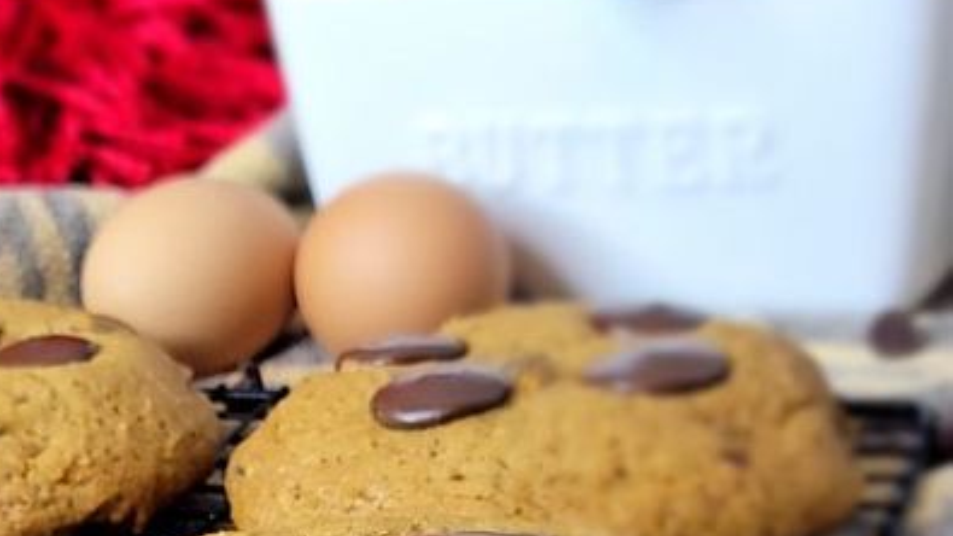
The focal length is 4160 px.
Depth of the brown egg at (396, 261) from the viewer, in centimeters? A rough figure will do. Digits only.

87

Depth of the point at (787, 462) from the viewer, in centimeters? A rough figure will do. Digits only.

76

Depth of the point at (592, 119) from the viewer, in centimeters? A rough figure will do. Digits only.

91

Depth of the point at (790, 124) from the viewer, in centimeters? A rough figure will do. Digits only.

89

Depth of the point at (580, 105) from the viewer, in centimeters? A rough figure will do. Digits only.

91

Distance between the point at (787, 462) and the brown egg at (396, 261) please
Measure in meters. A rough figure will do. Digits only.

0.14

